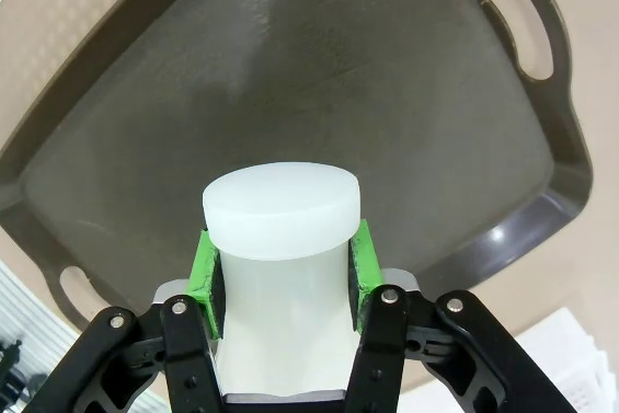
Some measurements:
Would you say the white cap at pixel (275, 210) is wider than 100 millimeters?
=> no
